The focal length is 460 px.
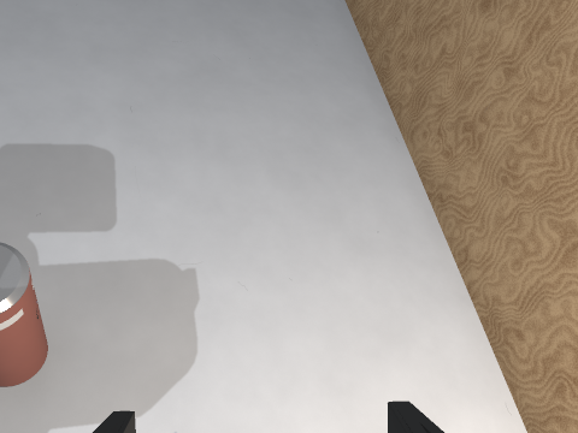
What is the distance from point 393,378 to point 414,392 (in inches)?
0.94

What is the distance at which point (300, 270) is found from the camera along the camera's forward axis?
500 mm

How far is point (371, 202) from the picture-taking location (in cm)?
59.6

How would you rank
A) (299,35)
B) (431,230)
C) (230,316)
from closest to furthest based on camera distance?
(230,316), (431,230), (299,35)

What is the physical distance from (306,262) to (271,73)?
32.6 cm

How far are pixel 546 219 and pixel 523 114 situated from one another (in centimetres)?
11.3

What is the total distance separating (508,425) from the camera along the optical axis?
1.542ft

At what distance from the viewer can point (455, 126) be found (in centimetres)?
59.3

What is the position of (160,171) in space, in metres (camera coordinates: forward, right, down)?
(0.519, -0.146, -0.051)

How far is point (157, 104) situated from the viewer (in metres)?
0.581

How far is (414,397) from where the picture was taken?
0.455 meters

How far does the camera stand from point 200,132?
0.575 meters

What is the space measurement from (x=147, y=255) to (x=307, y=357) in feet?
0.605

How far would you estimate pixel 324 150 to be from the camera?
2.057 ft

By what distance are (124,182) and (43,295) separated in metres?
0.150

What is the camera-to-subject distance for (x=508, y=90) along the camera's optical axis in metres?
0.518

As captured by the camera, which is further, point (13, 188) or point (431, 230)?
point (431, 230)

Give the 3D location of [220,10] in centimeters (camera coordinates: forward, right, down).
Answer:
(75.6, -11.2, -33.9)

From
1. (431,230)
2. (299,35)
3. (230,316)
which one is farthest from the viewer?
(299,35)

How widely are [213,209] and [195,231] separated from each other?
3.7cm

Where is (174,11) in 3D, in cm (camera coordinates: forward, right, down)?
(71.3, -18.0, -32.1)

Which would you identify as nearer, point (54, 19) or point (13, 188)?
point (13, 188)
